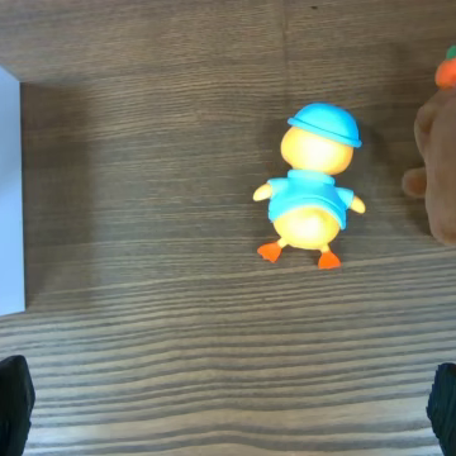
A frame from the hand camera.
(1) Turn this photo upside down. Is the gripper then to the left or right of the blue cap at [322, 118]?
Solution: right
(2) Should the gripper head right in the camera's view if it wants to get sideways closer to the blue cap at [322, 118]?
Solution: yes
